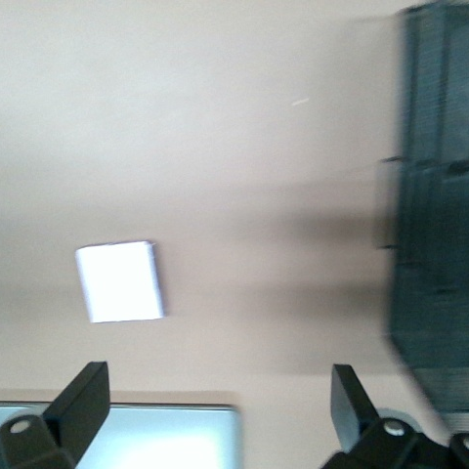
**Question:** After mirroring the image left-to-right, on which side of the gripper, left or right, would the shut grey laptop sit?
**Answer:** right

**Question:** The shut grey laptop sits toward which compass direction, west or east, if this photo was taken with the camera level and looking north?
**Answer:** west

**Question:** Say someone nudges the pale-lilac phone straight toward the middle of the picture. Would it slide left or right?
**Answer:** right

**Question:** After a horizontal flip of this frame, like a selfie preview, where would the pale-lilac phone appear: right or left?
**Answer:** right

